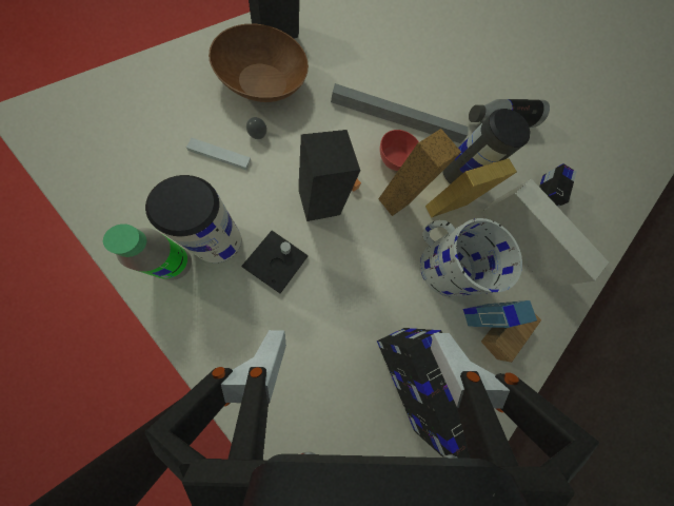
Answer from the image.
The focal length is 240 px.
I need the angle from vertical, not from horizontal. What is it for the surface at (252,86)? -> approx. 90°
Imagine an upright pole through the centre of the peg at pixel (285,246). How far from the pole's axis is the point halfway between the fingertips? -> approx. 0.119 metres
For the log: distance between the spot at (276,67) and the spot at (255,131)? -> approx. 0.165 metres
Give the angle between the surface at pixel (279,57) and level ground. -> approx. 41°
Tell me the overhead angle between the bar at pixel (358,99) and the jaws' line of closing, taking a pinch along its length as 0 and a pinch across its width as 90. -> approx. 10°
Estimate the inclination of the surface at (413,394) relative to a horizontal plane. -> approx. 90°
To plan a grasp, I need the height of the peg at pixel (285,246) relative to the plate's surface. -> approx. 0.017 metres
